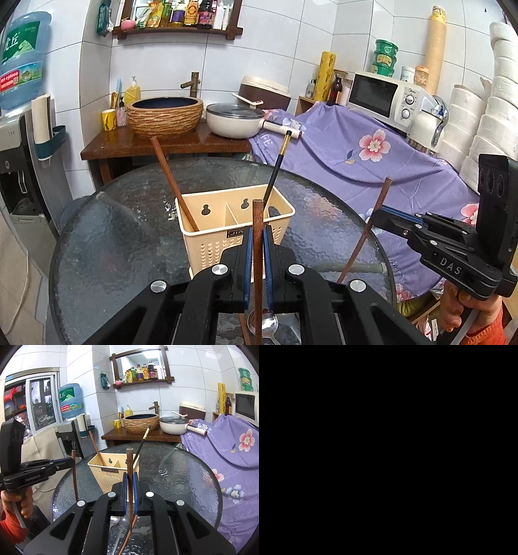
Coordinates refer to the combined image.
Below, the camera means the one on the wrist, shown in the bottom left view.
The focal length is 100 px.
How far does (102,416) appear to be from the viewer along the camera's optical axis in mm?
1042

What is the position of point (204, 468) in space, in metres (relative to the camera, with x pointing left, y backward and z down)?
(-0.368, -0.379, 0.096)

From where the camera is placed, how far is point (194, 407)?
2.512 ft

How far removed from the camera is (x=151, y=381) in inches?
36.09

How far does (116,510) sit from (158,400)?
1.25 meters

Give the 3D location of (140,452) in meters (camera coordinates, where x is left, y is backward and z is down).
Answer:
(-0.071, -0.628, 0.018)

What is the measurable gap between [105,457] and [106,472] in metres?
0.08

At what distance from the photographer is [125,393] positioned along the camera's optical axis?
3.869ft

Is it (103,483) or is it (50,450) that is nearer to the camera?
(103,483)

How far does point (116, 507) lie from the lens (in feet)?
0.22

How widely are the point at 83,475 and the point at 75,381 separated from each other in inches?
46.08

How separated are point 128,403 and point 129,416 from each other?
10.14 inches

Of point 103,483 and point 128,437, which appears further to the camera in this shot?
point 128,437

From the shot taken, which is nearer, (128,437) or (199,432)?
(199,432)

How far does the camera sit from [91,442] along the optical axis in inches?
44.32

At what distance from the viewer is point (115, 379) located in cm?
109.5

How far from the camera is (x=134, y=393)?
1136mm
